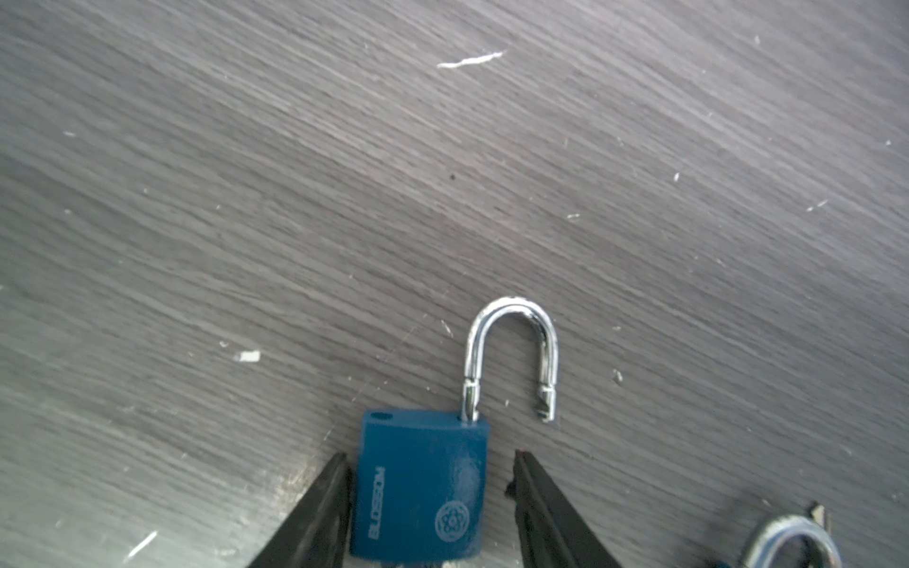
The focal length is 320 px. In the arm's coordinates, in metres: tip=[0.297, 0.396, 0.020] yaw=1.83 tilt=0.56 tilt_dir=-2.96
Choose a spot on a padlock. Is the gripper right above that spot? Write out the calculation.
Padlock: at (421, 468)
Spot straight below the gripper: (430, 469)
Error right in the picture ≈ -0.003 m
Error up in the picture ≈ 0.004 m
Picture right, in the arm's axes = (cos(yaw), sin(yaw)) = (cos(1.83), sin(1.83)) = (-0.256, 0.967)
Picture up, in the arm's axes = (-sin(yaw), cos(yaw)) = (-0.967, -0.256)
Move = error right × picture right + error up × picture up = -0.003 × (-0.256, 0.967) + 0.004 × (-0.967, -0.256) = (-0.003, -0.004) m
New position = tip + move = (0.297, 0.396) + (-0.003, -0.004) = (0.294, 0.392) m
Distance to move = √((-0.003)² + (-0.004)²) = 0.005 m
Lined up (within 0.02 m)? 0.005 < 0.02, so yes
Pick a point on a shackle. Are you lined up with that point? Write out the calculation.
Shackle: at (509, 304)
Spot straight below the gripper: (430, 469)
Error right in the picture ≈ 0.027 m
Error up in the picture ≈ 0.046 m
Picture right, in the arm's axes = (cos(yaw), sin(yaw)) = (cos(1.83), sin(1.83)) = (-0.256, 0.967)
Picture up, in the arm's axes = (-sin(yaw), cos(yaw)) = (-0.967, -0.256)
Move = error right × picture right + error up × picture up = 0.027 × (-0.256, 0.967) + 0.046 × (-0.967, -0.256) = (-0.051, 0.014) m
New position = tip + move = (0.297, 0.396) + (-0.051, 0.014) = (0.246, 0.410) m
Distance to move = √((-0.051)² + 0.014²) = 0.053 m
Lined up (within 0.02 m)? 0.053 ≥ 0.02, so no
